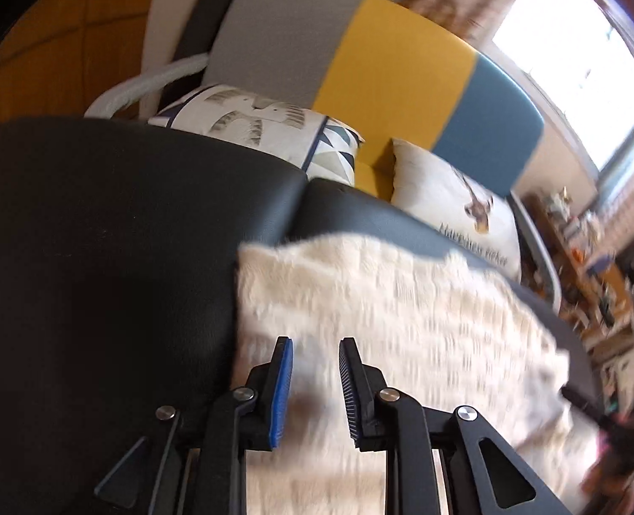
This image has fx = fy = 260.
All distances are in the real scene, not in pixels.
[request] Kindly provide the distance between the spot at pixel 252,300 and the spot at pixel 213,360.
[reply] Around 4.8 centimeters.
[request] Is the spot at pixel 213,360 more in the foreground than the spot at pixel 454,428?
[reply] No.
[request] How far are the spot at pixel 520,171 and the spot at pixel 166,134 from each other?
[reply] Around 104.3 centimeters.
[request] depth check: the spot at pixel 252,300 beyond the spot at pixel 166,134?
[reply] No.
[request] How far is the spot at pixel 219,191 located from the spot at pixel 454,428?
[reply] Around 25.2 centimeters.
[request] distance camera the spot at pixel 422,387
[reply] Around 15.6 centimeters.
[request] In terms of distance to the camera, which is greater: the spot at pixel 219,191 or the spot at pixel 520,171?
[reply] The spot at pixel 520,171.
